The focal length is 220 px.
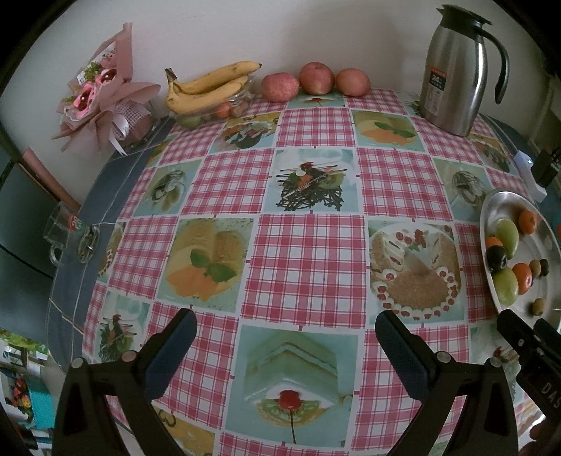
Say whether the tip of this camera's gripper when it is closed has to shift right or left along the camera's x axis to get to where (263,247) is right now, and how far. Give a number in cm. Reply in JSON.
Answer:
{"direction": "left", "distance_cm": 2.3}

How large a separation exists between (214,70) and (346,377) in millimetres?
609

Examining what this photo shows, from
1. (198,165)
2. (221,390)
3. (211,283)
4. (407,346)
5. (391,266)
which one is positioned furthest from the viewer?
(198,165)

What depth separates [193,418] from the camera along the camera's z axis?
15.8 cm

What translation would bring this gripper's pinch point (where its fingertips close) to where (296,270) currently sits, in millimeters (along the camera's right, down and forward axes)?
(13, -10, 93)

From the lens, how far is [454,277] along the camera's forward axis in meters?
0.18

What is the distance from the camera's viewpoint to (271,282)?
222 millimetres

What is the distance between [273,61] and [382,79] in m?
0.26

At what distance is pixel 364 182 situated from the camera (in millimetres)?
257

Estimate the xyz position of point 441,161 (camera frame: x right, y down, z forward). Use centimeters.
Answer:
(24.9, -13.5, 25.3)

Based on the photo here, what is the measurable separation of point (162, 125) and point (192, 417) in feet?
2.14

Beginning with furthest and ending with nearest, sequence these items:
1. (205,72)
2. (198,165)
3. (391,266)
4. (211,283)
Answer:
(205,72) → (198,165) → (211,283) → (391,266)

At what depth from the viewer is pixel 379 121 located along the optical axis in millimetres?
308

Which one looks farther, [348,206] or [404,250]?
[348,206]

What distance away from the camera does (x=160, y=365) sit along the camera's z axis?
0.212ft

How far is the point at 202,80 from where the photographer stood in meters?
0.34

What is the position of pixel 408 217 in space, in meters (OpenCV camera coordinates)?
(0.148, -0.035, 0.225)

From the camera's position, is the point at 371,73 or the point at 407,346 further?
the point at 371,73

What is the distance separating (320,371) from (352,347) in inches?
1.48

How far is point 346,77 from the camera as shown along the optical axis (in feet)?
1.07

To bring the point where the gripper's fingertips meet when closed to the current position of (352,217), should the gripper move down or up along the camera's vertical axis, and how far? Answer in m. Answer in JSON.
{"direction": "up", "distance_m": 0.069}

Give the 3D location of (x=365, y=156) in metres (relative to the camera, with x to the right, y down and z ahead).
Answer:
(0.118, -0.132, 0.279)

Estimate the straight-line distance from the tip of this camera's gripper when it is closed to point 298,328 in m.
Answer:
0.08

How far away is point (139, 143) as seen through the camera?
1.451 feet

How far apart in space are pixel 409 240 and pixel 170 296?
0.29m

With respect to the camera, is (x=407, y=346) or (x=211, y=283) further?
(x=211, y=283)

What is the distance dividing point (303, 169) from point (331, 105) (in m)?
0.20
